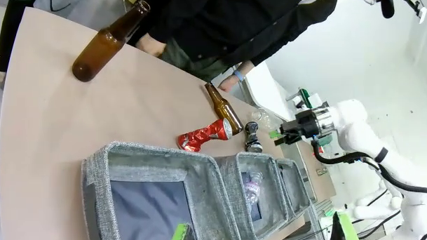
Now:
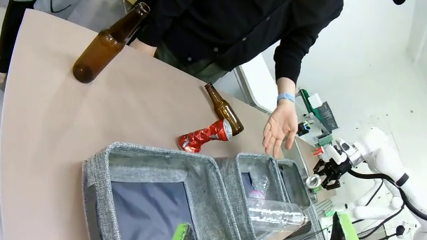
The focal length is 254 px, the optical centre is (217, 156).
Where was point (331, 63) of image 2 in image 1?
[331, 63]
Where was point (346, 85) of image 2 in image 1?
[346, 85]
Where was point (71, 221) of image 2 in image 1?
[70, 220]
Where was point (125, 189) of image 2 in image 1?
[124, 188]
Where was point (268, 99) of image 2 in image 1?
[268, 98]
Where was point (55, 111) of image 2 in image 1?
[55, 110]
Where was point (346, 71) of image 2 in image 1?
[345, 71]
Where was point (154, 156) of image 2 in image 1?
[154, 155]
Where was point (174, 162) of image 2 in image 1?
[174, 161]
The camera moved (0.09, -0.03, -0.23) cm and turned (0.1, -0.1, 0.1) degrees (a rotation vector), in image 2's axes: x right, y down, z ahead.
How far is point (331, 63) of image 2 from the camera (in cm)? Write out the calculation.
In image 1: (331, 63)
Lens distortion: too large to triangulate
Estimated depth ~ 276.4 cm
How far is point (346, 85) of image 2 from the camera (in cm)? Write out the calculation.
In image 1: (346, 85)
Lens distortion: too large to triangulate
Estimated depth ~ 315.3 cm
